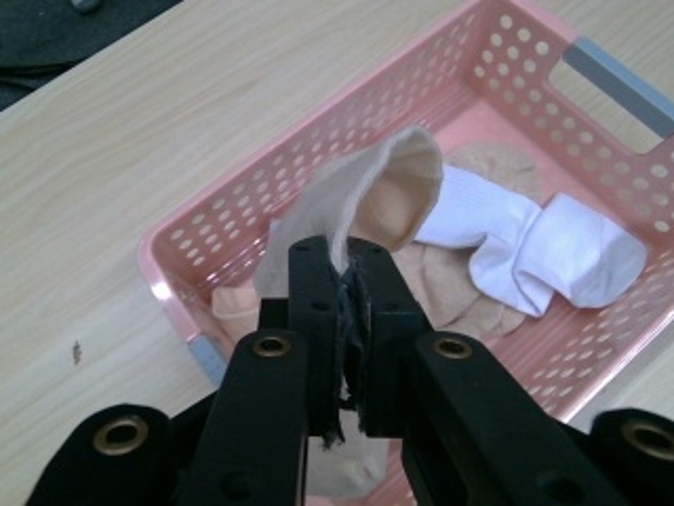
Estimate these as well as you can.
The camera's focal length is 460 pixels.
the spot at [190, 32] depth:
15.5 inches
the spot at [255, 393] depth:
2.4 inches
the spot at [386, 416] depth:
3.3 inches
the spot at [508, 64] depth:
13.3 inches
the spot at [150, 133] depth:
14.2 inches
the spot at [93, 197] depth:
13.4 inches
